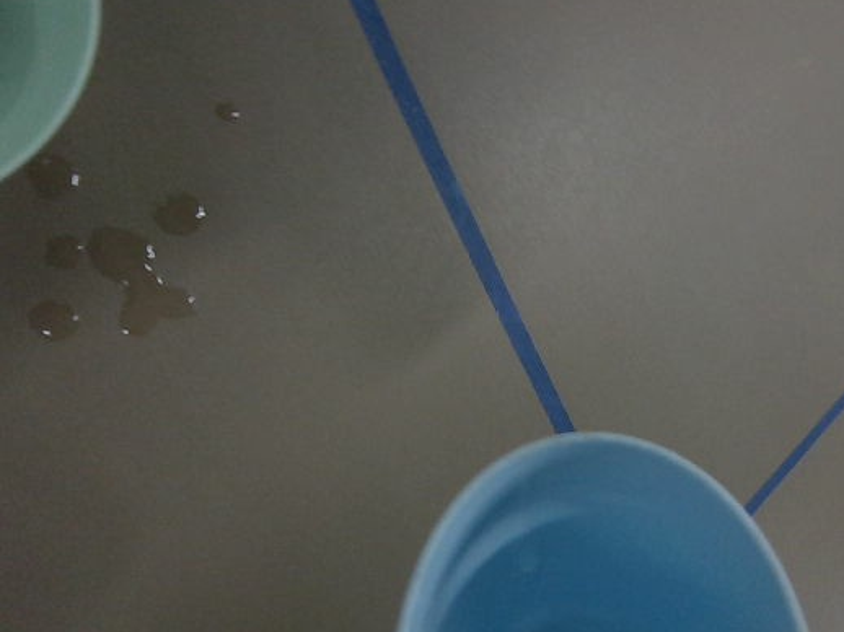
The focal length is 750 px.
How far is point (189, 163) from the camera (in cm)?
25.2
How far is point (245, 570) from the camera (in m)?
0.274
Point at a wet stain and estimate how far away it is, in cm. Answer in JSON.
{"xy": [180, 217], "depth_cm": 25.1}
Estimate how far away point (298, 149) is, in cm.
27.3
